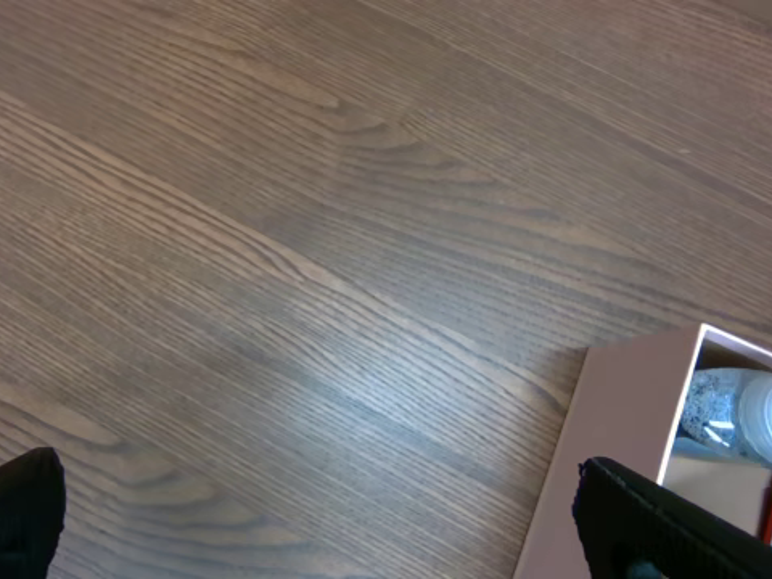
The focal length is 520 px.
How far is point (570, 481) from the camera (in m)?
0.317
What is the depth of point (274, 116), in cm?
38.8
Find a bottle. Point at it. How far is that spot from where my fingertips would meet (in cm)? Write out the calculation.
Where the fingertips would meet: at (320, 476), depth ≈ 9.5 cm
Bottle: at (761, 415), depth ≈ 24.0 cm
Forward = object depth − fingertip depth = 24.0 − 9.5 = 14.5 cm
Right of the fingertips ≈ 20.4 cm
Down from the fingertips ≈ 2.4 cm
Straight-line distance = √(forward² + right² + down²) = √(14.5² + 20.4² + 2.4²) = 25.1 cm
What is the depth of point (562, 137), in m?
0.405
